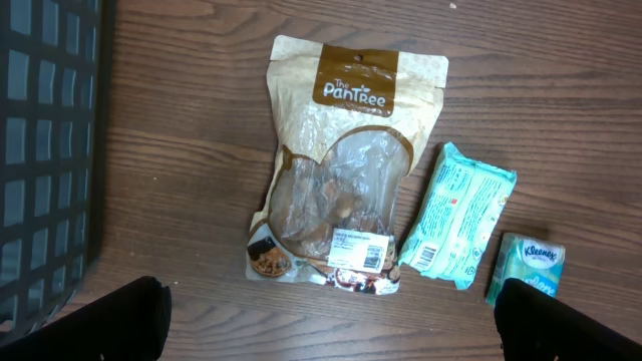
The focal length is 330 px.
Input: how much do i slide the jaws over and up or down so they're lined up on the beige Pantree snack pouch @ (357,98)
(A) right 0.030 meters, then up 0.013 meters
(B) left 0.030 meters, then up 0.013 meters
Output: (A) right 0.030 meters, then up 0.013 meters
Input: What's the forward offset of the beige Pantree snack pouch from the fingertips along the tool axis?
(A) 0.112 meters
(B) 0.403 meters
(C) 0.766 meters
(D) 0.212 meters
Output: (D) 0.212 meters
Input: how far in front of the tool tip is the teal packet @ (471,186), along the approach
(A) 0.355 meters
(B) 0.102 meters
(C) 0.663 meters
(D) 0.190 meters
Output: (D) 0.190 meters
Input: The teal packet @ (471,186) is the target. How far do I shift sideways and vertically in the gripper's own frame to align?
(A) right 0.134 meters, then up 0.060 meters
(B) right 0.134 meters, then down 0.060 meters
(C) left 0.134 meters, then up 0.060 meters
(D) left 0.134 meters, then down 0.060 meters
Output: (B) right 0.134 meters, then down 0.060 meters
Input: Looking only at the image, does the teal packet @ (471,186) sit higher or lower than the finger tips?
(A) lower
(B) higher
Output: (B) higher
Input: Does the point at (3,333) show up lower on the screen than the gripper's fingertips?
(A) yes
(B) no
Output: (A) yes
